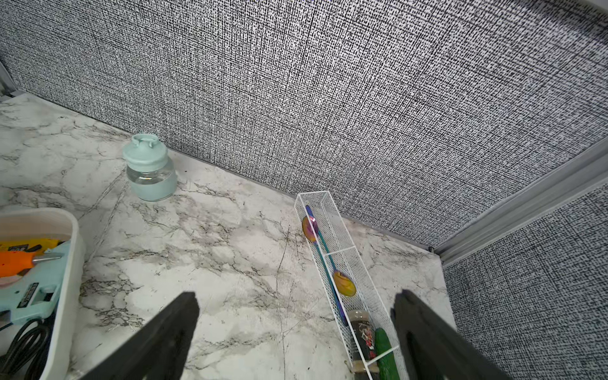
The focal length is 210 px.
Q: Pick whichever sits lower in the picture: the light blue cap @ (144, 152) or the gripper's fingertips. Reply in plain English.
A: In the picture, the gripper's fingertips appear lower than the light blue cap @ (144, 152).
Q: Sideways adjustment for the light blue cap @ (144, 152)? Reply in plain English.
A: The left/right displacement of the light blue cap @ (144, 152) relative to the tool tip is 27.3 cm to the left.
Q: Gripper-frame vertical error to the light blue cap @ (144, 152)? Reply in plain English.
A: The up/down move of the end effector in its own frame that lines it up with the light blue cap @ (144, 152) is 3.4 cm down.
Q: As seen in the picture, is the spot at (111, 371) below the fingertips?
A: Yes.
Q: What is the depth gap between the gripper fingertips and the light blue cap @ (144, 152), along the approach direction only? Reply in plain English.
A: The axial distance from the jaws to the light blue cap @ (144, 152) is 29.7 cm.
